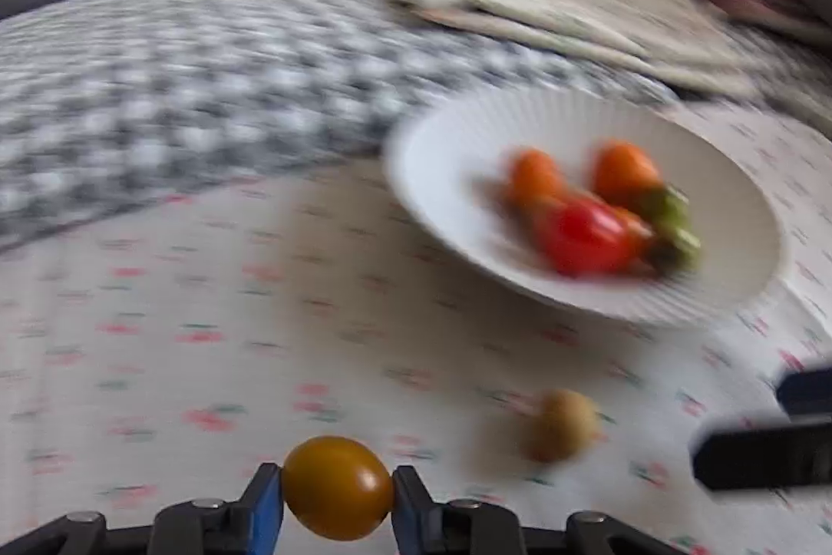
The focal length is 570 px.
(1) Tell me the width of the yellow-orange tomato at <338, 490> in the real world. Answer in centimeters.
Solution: 2.9 centimeters
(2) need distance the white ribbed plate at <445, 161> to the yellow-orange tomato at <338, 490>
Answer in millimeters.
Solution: About 216 millimeters, straight-line.
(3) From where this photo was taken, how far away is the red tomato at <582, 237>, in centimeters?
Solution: 22.9 centimeters or so.
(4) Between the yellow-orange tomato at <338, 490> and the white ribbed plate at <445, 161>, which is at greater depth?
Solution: The white ribbed plate, by depth.
